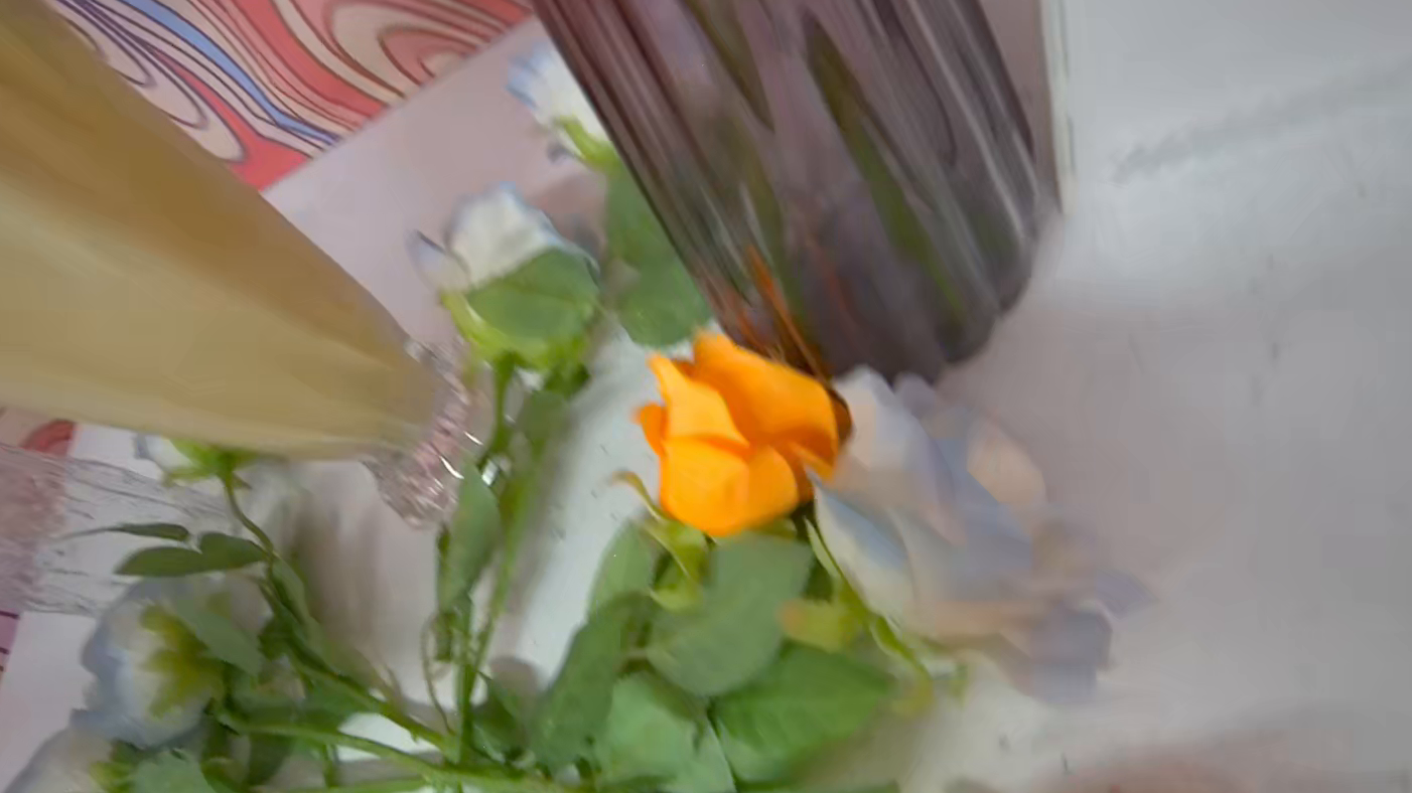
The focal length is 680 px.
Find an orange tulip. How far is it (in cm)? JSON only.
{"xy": [739, 434], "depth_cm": 19.8}
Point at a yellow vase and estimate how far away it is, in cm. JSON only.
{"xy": [0, 241], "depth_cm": 16.3}
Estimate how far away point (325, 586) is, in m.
0.365
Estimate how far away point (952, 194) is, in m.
0.166
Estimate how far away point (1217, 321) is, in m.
0.181
